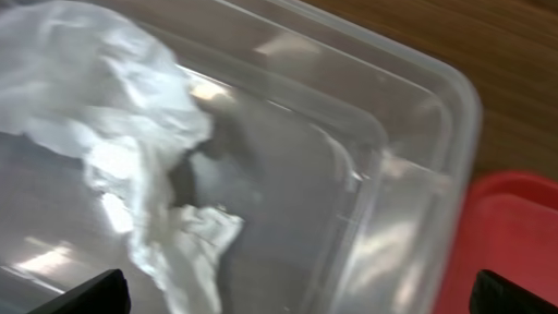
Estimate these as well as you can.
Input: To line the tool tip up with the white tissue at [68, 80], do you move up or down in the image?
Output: Up in the wrist-cam view.
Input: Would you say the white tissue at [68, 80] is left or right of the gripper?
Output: Left for the white tissue at [68, 80].
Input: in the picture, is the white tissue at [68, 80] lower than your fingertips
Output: No.
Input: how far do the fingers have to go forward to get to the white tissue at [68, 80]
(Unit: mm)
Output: About 119 millimeters along the axis.
